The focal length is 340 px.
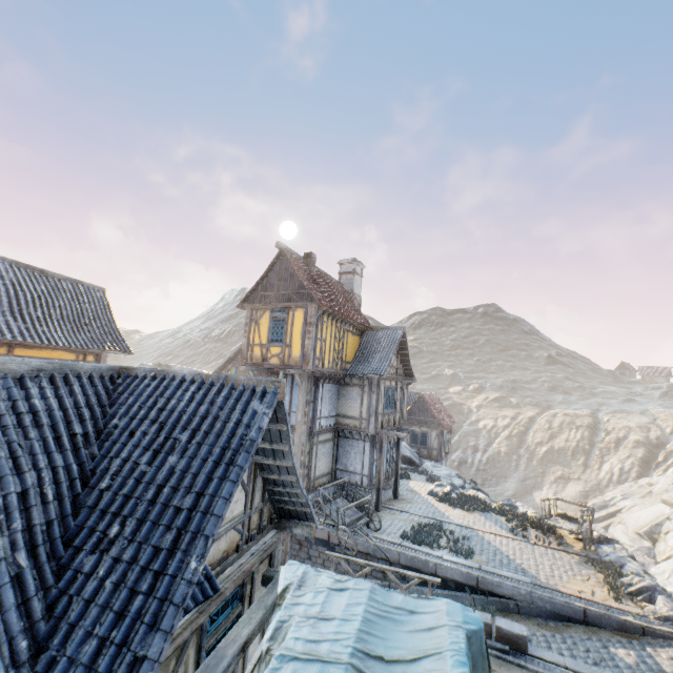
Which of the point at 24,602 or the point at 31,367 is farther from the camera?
the point at 31,367

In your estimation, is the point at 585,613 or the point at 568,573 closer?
the point at 585,613

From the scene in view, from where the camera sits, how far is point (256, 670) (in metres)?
5.95

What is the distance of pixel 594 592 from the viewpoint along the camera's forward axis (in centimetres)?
1135

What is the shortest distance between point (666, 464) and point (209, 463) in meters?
60.9

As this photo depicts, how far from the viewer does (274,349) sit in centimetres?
1611

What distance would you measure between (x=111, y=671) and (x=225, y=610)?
7.83 feet

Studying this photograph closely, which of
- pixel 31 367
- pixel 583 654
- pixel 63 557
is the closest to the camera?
pixel 63 557

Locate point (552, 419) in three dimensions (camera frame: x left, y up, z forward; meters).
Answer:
(-39.11, -14.94, 60.91)

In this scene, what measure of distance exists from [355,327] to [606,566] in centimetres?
1493

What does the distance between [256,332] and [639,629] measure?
56.5 feet

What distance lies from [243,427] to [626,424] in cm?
7163

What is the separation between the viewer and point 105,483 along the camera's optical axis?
14.0 feet

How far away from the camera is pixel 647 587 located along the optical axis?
38.4 ft

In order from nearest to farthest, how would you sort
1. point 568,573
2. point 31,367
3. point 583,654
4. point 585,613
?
1. point 31,367
2. point 583,654
3. point 585,613
4. point 568,573

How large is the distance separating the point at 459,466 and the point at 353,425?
4197cm

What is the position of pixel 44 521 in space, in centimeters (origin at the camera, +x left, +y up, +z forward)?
(325, -206, 375)

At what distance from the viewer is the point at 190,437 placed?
4.60 m

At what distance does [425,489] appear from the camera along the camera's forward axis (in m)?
22.1

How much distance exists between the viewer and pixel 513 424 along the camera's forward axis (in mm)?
62219

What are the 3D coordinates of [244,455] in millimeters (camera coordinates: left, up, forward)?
(1162, -1507, 4250)

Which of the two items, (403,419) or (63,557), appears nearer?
(63,557)

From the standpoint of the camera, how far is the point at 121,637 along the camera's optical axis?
3.03 meters
